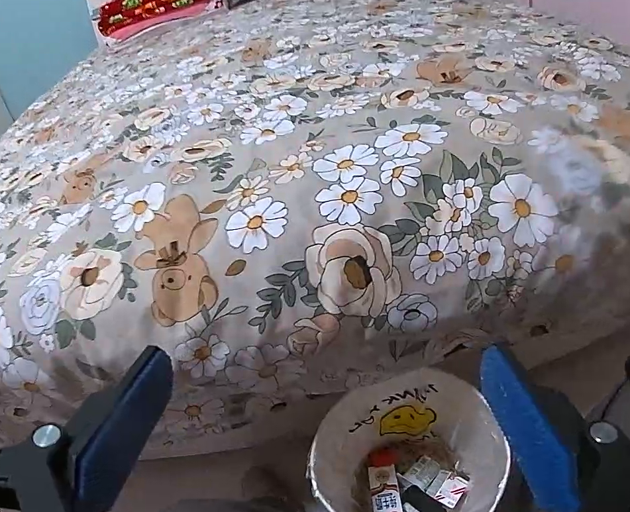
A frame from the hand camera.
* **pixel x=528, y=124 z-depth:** 43.4 cm.
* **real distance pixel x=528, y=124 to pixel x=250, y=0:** 176.6 cm.
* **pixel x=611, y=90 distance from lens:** 49.7 cm.
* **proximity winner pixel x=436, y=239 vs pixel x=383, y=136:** Pixel x=436, y=239.
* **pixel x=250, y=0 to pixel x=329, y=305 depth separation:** 132.2 cm.
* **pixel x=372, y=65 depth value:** 68.9 cm.
